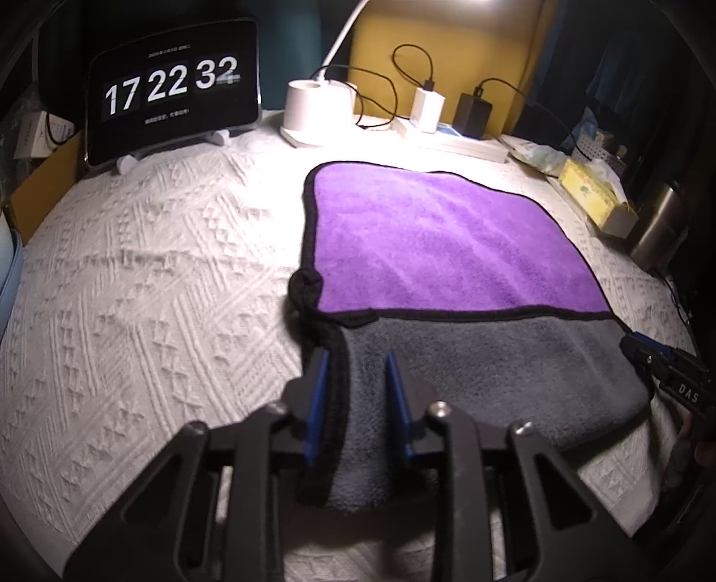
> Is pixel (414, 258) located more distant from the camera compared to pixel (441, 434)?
Yes
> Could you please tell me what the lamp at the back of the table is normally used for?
It is normally used to light up the area around it.
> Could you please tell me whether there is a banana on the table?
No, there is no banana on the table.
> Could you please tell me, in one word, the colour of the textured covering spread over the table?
White
